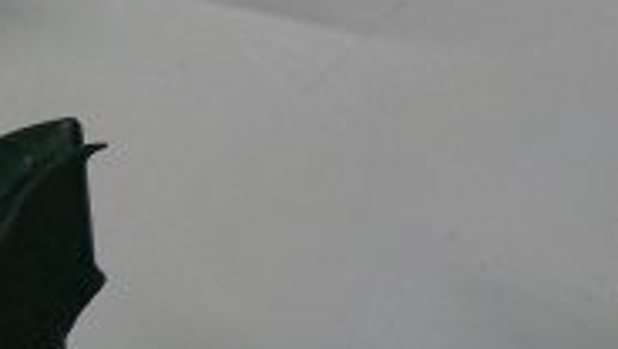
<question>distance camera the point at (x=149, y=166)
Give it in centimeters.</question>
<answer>about 23.6 cm</answer>
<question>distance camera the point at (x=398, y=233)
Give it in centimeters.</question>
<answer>about 19.8 cm</answer>
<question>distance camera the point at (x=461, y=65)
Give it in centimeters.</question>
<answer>about 25.6 cm</answer>
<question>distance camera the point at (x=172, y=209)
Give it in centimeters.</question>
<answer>about 21.9 cm</answer>
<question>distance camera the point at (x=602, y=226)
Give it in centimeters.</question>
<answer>about 19.0 cm</answer>
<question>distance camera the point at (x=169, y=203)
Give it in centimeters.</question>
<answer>about 22.1 cm</answer>
